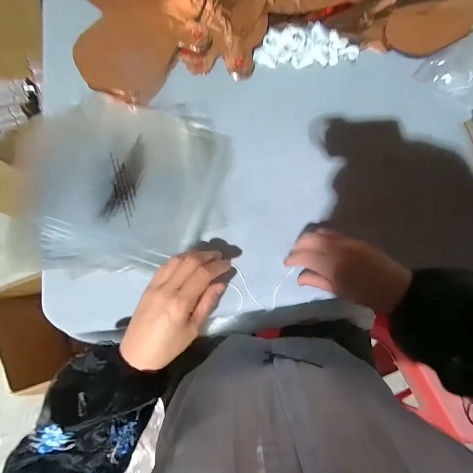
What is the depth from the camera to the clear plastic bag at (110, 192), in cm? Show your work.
Edges: (19, 161), (231, 161)
Real span across the view: about 29.8 cm
Apparent span = 231 - 19 = 212 px
Focal length: about 260 px
Distance = focal length * real span / apparent span = 260 * 29.8 / 212 = 36.5 cm
